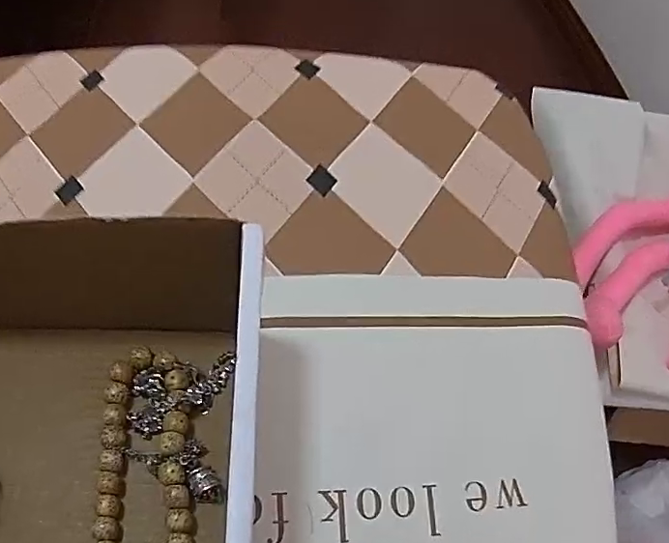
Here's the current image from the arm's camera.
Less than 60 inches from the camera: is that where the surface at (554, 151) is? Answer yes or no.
Yes.

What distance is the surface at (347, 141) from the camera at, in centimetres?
30.1 centimetres.

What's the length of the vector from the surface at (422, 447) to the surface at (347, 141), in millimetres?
158 millimetres.

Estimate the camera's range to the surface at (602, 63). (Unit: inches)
42.0 inches.

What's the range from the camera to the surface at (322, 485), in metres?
0.207 metres.

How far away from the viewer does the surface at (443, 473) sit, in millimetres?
215 millimetres.

